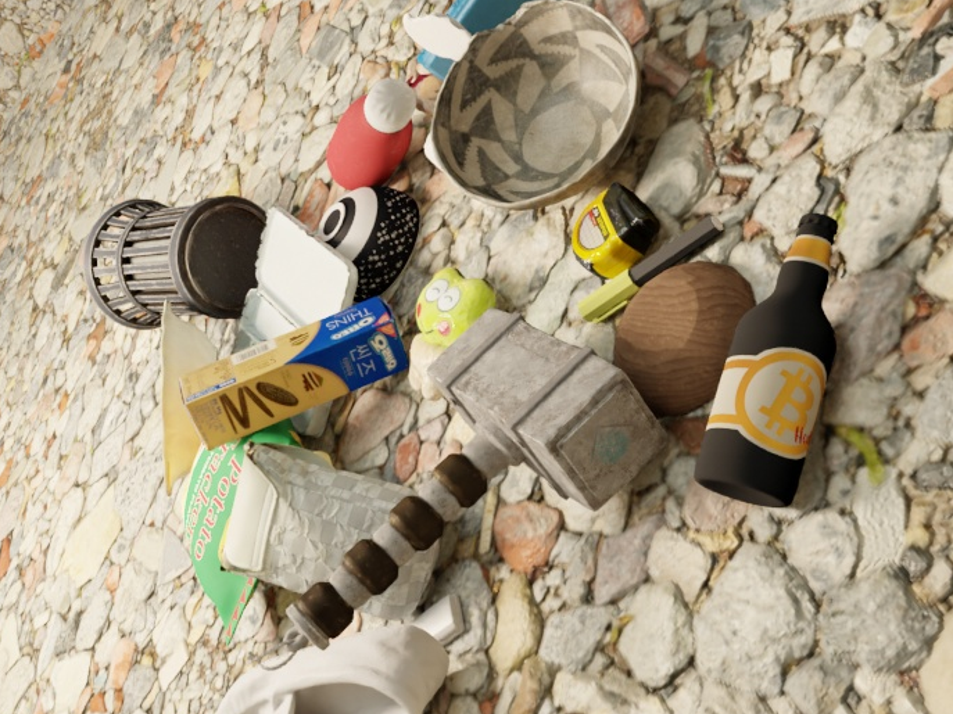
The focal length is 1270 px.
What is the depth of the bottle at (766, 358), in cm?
77.8
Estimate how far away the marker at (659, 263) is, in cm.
93.6
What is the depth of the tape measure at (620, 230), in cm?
96.9
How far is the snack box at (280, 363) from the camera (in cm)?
116.8
